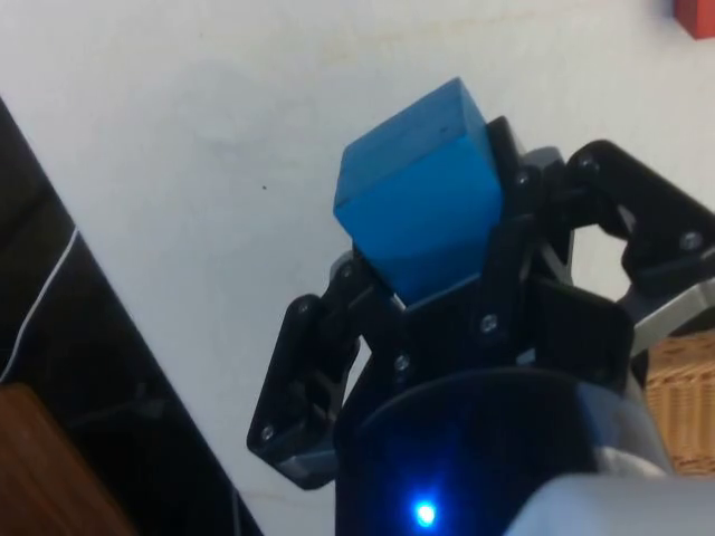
Guess how far the point at (404, 61) is from the lens. [centimeters] Tell me briefly. The camera is separated from the point at (404, 61) by 43.8 cm.
From this vantage point, how far off is the point at (540, 103)? [centimeters] Tell me briefly. The range from the camera to the point at (540, 103) is 44.2 cm.
For this image, determine the depth of the point at (234, 145). [centimeters] Tell me briefly. From the lens, the point at (234, 145) is about 49.1 cm away.
Distance between the point at (153, 264) and the point at (540, 103) please
[centimeters] Tell me briefly. distance from the point at (153, 264) to the point at (540, 103) is roughly 32.9 cm
Looking at this photo, what's the depth of the point at (153, 264)? [centimeters] Tell me briefly. In camera coordinates, the point at (153, 264) has a depth of 56.6 cm.
